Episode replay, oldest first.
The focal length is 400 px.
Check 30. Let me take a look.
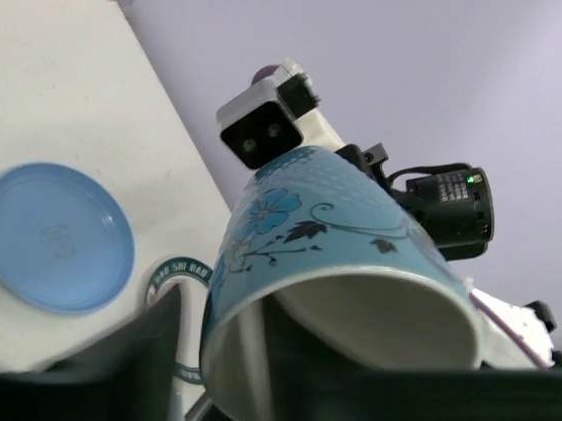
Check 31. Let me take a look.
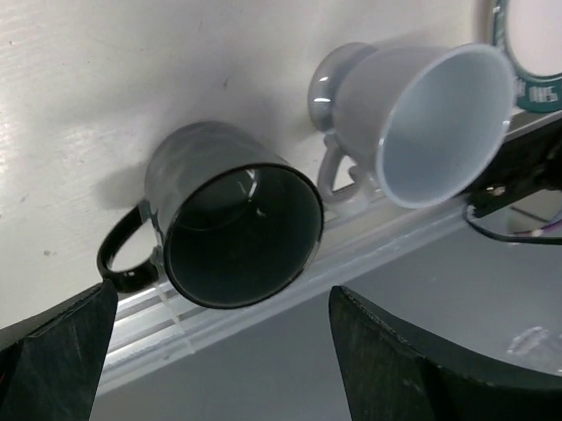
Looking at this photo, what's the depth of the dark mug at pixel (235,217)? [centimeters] ~28.2 cm.
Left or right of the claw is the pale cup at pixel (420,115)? Right.
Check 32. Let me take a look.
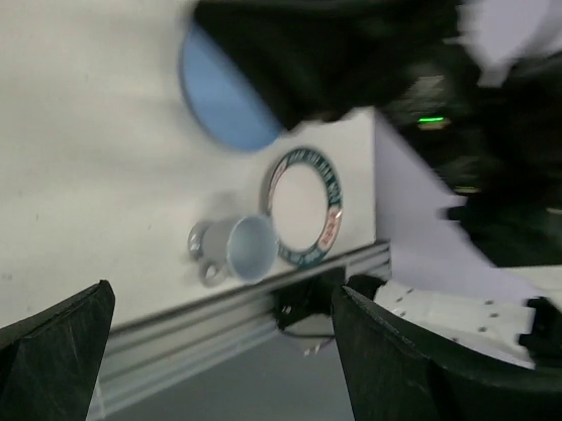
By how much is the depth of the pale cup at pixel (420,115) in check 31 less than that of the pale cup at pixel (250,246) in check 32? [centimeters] 27.8 cm.
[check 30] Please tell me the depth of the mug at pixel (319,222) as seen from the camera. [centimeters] ~11.2 cm.
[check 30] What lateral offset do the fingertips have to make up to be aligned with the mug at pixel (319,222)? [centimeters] Right: 2.9 cm.
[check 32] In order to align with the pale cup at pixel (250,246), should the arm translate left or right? Right.
